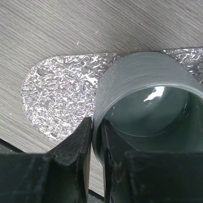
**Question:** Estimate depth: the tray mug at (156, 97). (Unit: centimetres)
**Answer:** Estimated at 19.1 centimetres.

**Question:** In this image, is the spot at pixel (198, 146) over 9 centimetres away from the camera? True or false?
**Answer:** True.

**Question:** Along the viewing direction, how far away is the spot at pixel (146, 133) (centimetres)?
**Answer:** Estimated at 19.3 centimetres.

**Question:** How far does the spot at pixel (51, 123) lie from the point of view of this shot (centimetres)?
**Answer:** Roughly 23.7 centimetres from the viewpoint.

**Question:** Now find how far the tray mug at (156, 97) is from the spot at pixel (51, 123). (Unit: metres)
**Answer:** ~0.134 metres

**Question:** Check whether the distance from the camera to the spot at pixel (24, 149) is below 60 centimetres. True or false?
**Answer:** True.

